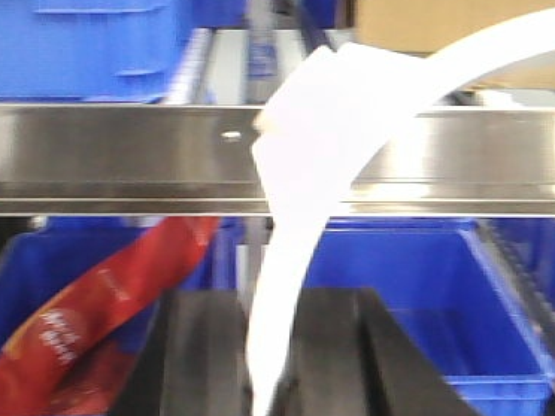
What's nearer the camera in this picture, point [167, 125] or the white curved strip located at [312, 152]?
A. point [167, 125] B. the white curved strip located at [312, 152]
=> B.
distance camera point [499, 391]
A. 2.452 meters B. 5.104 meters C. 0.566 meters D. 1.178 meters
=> D.
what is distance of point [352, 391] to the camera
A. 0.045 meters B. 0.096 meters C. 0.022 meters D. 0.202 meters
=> B.
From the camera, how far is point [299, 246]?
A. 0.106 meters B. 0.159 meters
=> A.
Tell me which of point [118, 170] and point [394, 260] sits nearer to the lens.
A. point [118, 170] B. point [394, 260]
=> A.
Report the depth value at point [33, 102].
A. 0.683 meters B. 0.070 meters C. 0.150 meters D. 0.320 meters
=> A.
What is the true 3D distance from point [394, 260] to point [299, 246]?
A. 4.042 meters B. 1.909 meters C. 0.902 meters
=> B.
